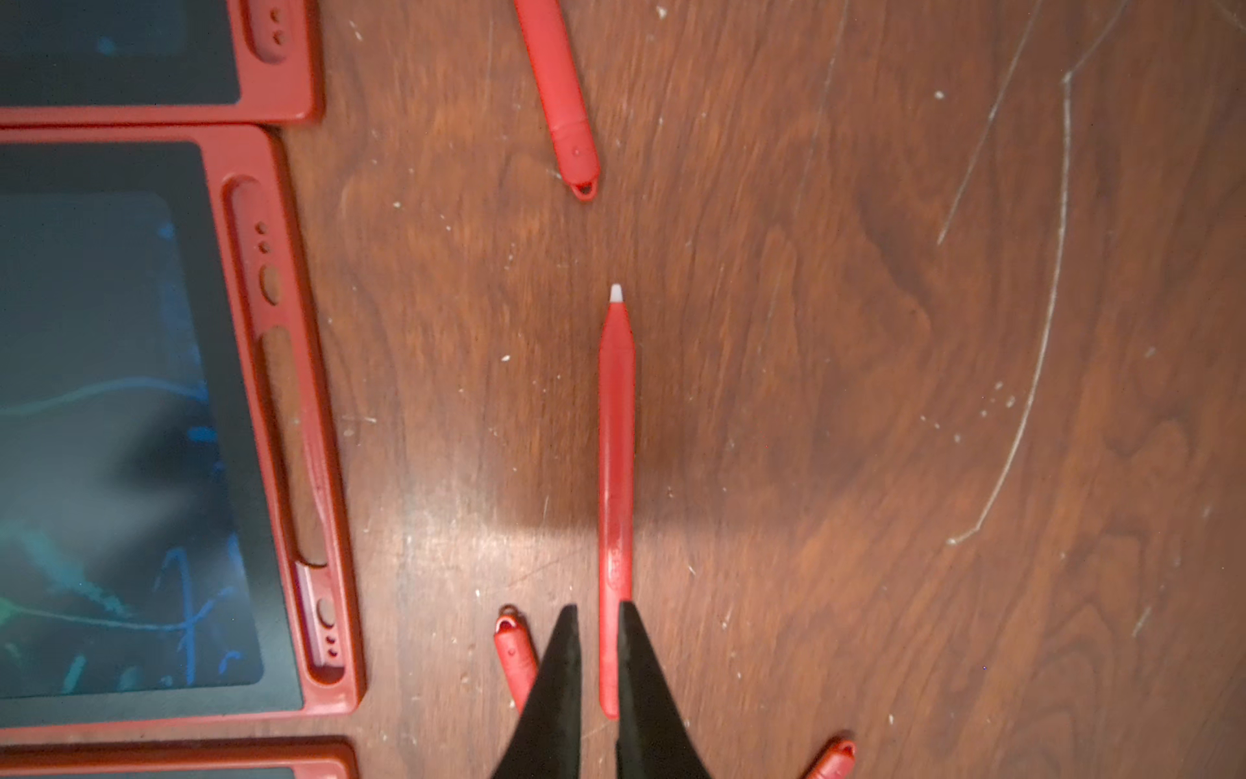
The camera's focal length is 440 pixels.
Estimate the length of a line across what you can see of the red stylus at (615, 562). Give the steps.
Actual size ≈ 11.6 cm
Opposite edges: (615, 718), (617, 284)
Apparent size = √((617 - 615)² + (718 - 284)²) = 434 px
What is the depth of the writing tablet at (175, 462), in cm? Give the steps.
Actual size ≈ 14.2 cm
Opposite edges: (169, 127), (181, 717)
Apparent size = √((181 - 169)² + (717 - 127)²) = 590 px
Depth = focal length · actual size / apparent size = 440 · 14.2 / 590 = 10.6 cm
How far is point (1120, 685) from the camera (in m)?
0.141
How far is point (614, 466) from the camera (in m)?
0.108
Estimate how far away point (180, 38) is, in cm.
9.0
